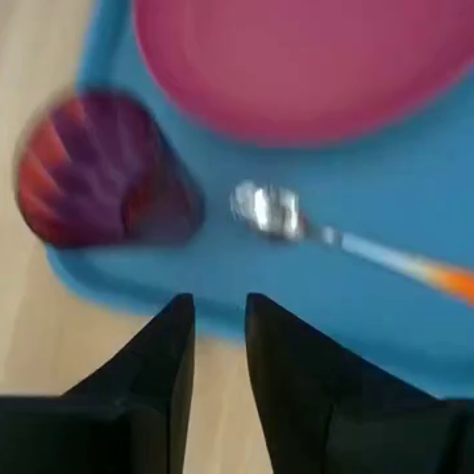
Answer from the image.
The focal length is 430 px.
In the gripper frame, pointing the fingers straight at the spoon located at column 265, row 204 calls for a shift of 5.2 cm right and 2.3 cm down.
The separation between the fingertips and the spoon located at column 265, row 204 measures 20.2 cm.
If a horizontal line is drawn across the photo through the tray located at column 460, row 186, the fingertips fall below it.
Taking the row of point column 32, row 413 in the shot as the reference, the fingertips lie above it.
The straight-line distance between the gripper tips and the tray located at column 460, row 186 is 22.7 cm.
